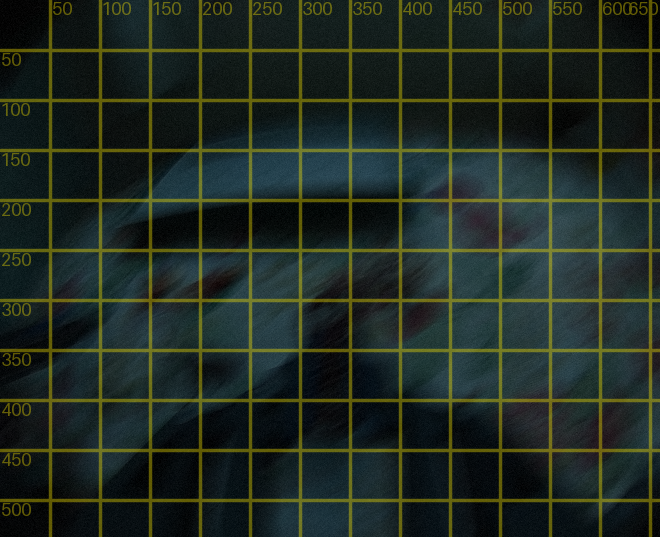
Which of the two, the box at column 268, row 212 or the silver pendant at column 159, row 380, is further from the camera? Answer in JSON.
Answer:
{"result": "box"}
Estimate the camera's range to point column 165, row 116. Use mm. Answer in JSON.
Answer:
{"result_mm": 469}
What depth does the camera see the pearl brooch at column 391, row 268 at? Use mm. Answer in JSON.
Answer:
{"result_mm": 163}
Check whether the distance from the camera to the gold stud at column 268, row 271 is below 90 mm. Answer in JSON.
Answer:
{"result": false}
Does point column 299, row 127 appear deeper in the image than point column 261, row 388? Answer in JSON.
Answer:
{"result": true}
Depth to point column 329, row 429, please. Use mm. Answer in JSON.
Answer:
{"result_mm": 96}
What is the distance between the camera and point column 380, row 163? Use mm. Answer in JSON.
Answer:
{"result_mm": 270}
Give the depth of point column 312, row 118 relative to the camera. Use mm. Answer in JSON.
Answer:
{"result_mm": 316}
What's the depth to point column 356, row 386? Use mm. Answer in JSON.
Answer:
{"result_mm": 82}
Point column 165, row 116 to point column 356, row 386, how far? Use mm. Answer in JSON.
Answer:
{"result_mm": 766}
